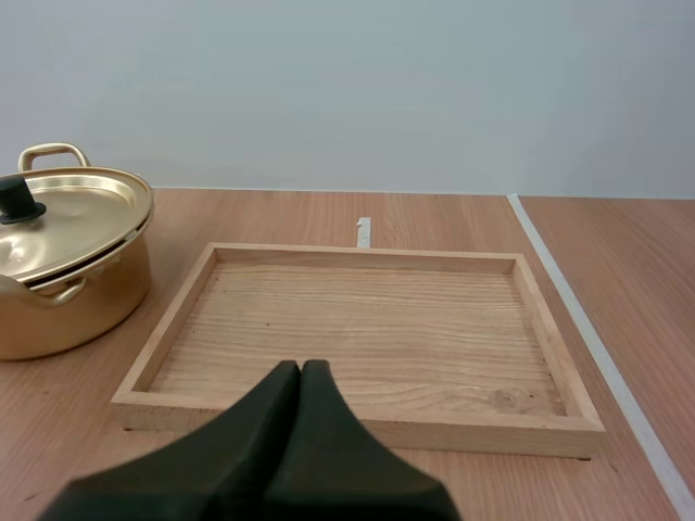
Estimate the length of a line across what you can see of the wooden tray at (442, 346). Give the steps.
Actual span ~ 26.0 cm
Opposite edges: (153, 334), (570, 357)
Apparent span = sqrt((570 - 153)**2 + (357 - 334)**2) = 418 px
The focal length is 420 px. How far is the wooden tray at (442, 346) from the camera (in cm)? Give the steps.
Depth = focal length * actual span / apparent span = 420 * 26.0 / 418 = 26.1 cm
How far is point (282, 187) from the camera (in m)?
0.48
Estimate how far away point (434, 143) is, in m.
0.44
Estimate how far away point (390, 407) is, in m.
0.24
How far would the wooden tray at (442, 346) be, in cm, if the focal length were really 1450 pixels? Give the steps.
Depth = focal length * actual span / apparent span = 1450 * 26.0 / 418 = 90.2 cm
